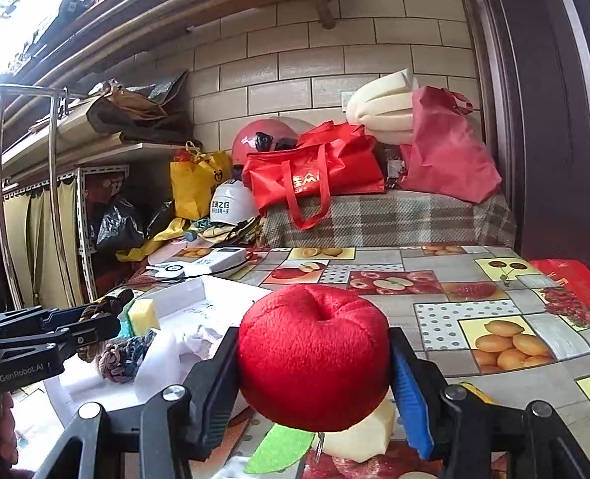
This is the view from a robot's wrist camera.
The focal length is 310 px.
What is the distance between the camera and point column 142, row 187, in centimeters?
127.2

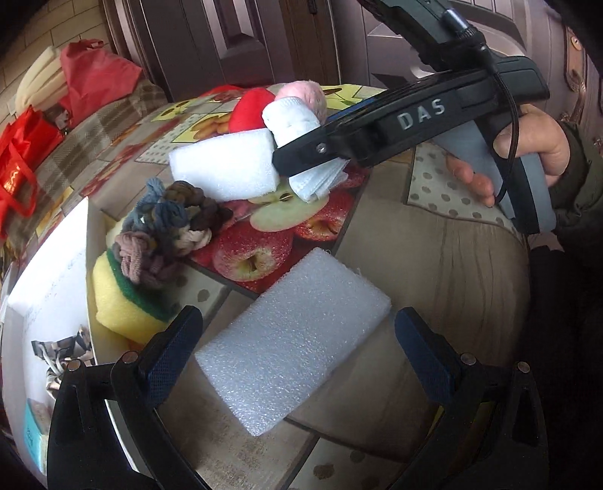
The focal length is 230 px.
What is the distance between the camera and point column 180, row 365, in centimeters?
7.9

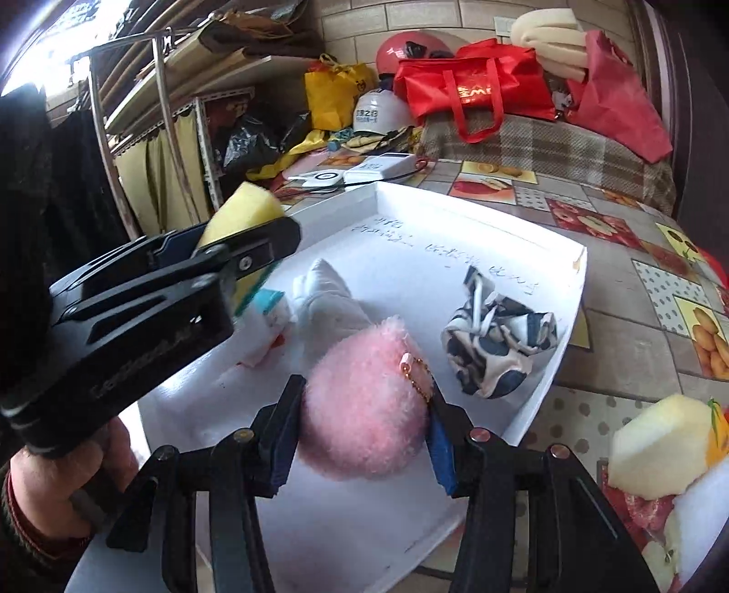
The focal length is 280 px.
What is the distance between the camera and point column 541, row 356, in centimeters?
13.7

